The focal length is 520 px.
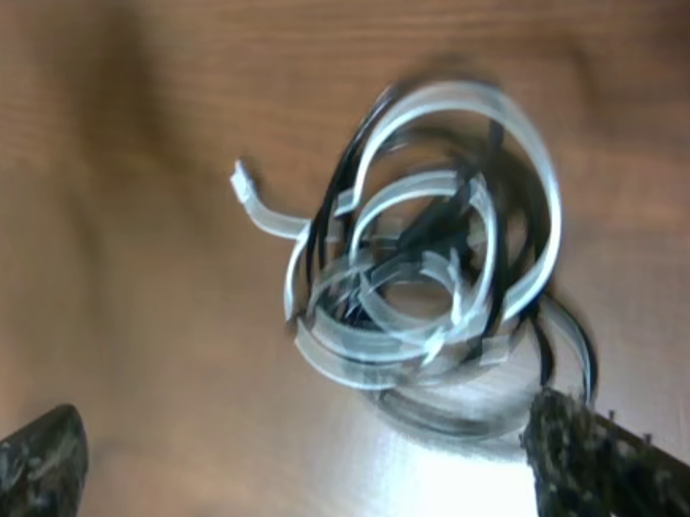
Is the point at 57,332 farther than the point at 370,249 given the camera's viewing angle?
Yes

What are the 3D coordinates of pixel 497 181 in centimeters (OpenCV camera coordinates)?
(6.6, -3.4, 23.3)

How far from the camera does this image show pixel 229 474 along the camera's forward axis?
1.029ft

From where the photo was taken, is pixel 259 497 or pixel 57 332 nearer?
pixel 259 497

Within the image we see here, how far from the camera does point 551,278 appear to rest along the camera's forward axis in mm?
224

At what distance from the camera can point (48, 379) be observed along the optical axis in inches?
16.09

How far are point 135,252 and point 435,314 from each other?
0.217 metres

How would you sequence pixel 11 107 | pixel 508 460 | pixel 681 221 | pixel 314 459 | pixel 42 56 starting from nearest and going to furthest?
pixel 681 221
pixel 508 460
pixel 314 459
pixel 42 56
pixel 11 107

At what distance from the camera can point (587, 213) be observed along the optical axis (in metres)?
0.218

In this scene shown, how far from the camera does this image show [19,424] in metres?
0.434

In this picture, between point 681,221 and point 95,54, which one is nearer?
point 681,221

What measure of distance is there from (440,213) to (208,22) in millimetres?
191

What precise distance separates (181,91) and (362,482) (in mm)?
259

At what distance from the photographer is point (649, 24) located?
0.675 ft

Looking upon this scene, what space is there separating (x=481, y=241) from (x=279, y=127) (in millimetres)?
128

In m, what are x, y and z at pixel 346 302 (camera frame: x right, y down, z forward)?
(0.000, 0.023, 0.270)

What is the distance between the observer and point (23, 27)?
1.355 feet

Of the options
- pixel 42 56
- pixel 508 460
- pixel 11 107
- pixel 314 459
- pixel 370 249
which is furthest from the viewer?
pixel 11 107

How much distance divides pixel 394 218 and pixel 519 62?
8.6cm

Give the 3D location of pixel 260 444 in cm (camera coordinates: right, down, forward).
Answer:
(-5.0, 11.1, 30.1)

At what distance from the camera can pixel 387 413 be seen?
0.262 metres

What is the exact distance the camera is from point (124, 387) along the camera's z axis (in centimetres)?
36.0
